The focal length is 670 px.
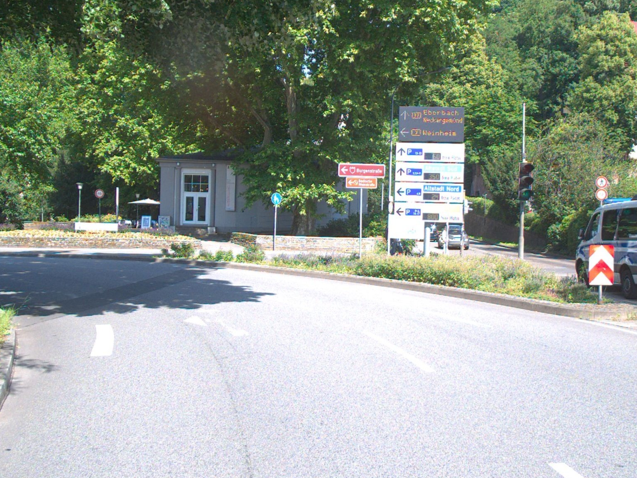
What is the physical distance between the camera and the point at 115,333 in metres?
10.2

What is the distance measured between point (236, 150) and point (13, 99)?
47.5ft

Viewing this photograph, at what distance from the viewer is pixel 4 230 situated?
3897cm

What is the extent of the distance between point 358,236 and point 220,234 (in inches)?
359

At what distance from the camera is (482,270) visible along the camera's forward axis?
17.1 m

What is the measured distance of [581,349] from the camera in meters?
8.93

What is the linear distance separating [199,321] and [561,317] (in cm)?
650

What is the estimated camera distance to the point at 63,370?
7491mm

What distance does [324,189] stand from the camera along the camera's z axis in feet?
128

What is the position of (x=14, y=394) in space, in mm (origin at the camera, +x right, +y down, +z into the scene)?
(-2903, 1415, 6481)

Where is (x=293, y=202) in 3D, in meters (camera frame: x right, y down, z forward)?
(-1.54, -2.12, 41.58)

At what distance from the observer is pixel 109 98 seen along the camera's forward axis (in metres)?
66.6

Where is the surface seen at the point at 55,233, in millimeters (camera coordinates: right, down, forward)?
(-14612, -268, 37489)

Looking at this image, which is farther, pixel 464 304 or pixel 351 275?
pixel 351 275

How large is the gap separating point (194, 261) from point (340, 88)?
2024cm

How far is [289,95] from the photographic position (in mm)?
40703

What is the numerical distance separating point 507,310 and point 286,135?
34950 millimetres

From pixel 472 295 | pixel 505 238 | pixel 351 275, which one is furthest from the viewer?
pixel 505 238

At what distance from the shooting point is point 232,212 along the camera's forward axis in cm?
4815

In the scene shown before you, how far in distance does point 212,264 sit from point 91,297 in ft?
33.1

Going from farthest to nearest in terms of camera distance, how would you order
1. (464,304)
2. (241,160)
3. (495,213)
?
(495,213) > (241,160) > (464,304)

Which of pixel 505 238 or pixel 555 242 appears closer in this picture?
pixel 555 242

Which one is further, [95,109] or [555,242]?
[95,109]
